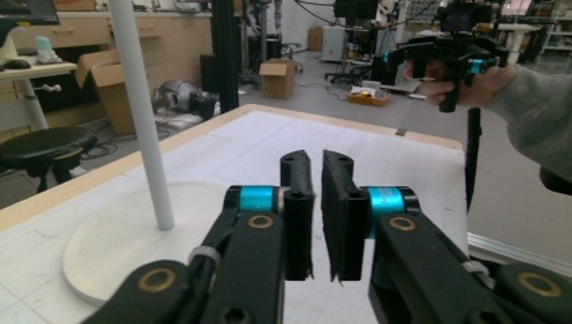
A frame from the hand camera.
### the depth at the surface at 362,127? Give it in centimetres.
The depth is 71.0 centimetres.

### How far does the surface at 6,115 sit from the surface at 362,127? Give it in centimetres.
Best guess: 189.8 centimetres.

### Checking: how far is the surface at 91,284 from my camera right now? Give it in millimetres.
274 millimetres.

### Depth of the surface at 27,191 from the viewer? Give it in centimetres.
Maybe 155.4 centimetres.

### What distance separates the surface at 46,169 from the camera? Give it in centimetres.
The depth is 103.6 centimetres.

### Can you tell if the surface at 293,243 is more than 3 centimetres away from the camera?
yes

